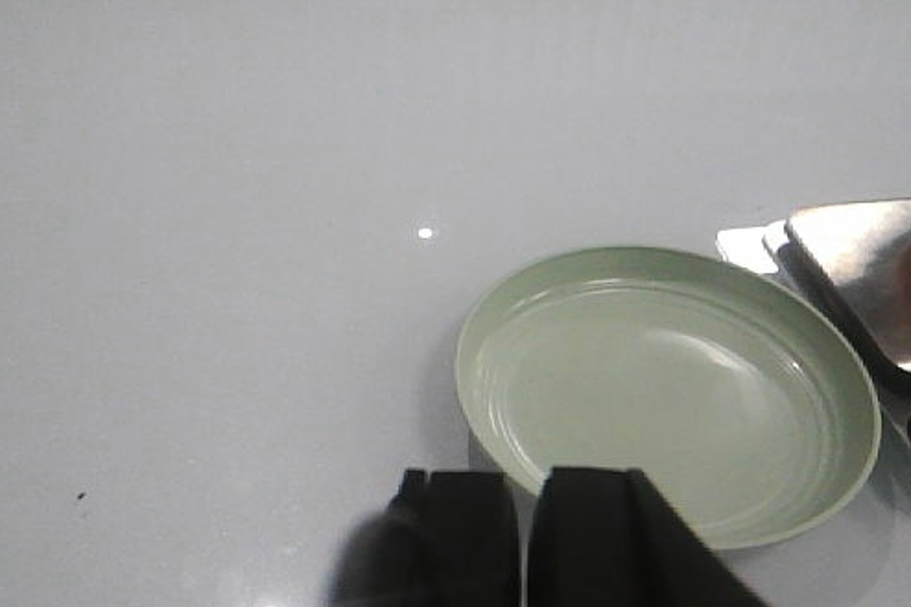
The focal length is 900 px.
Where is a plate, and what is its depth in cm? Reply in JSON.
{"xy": [668, 364], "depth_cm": 45.8}
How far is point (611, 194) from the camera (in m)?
0.58
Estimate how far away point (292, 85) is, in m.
0.66
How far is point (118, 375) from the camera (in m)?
0.43
